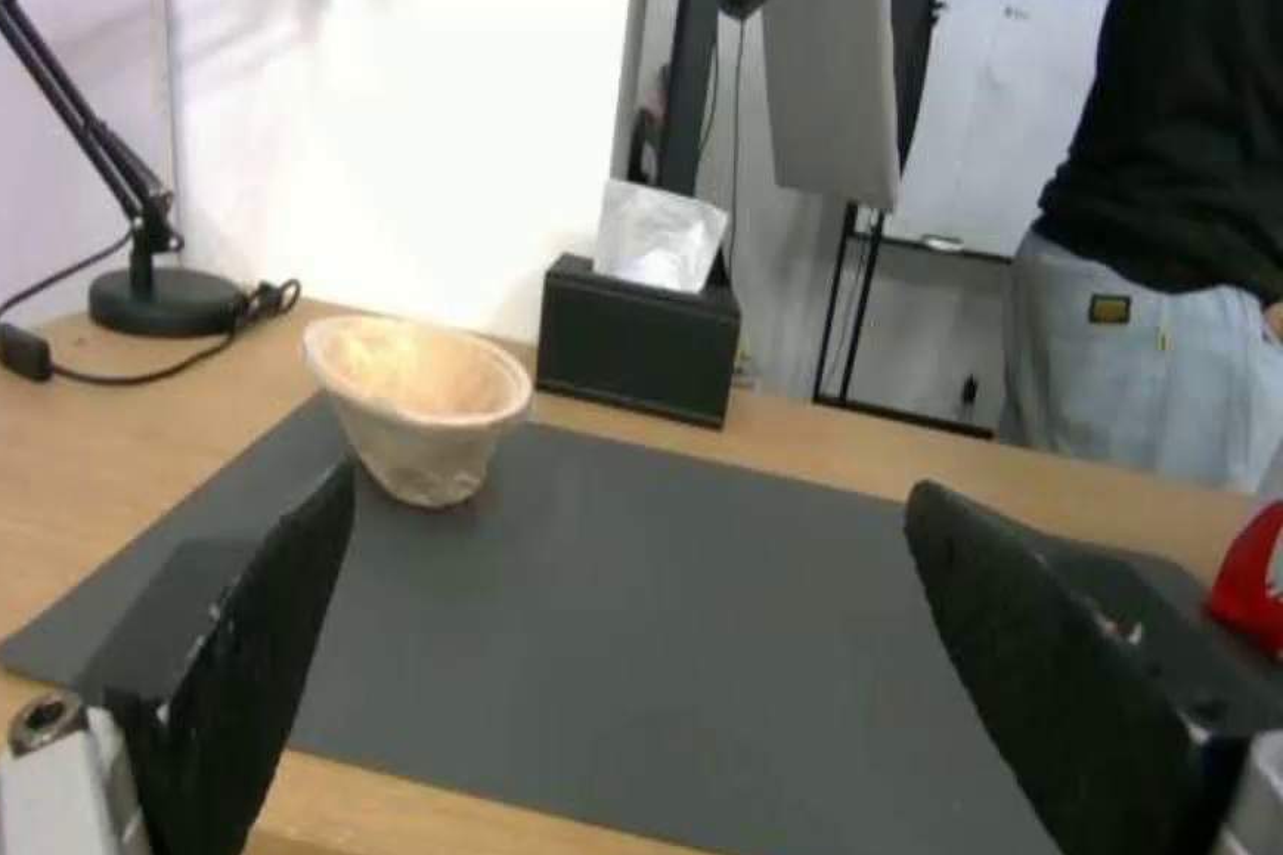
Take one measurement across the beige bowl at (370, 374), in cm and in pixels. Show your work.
Physical size: about 16.0 cm
Edge pixels: (305, 333), (492, 451)
Apparent size = sqrt((492 - 305)^2 + (451 - 333)^2) = 221 px
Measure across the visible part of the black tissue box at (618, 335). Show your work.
Physical size: about 19.7 cm
Edge pixels: (541, 328), (737, 346)
Apparent size = sqrt((737 - 541)^2 + (346 - 328)^2) = 197 px
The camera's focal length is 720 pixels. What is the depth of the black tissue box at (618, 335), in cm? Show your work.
Depth = focal length * physical size / apparent size = 720 * 19.7 / 197 = 72.0 cm
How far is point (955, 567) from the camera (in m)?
0.121
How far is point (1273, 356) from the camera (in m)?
1.007
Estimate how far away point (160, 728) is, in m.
0.077
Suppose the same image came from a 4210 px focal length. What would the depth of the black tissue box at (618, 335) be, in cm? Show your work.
Depth = focal length * physical size / apparent size = 4210 * 19.7 / 197 = 421.0 cm
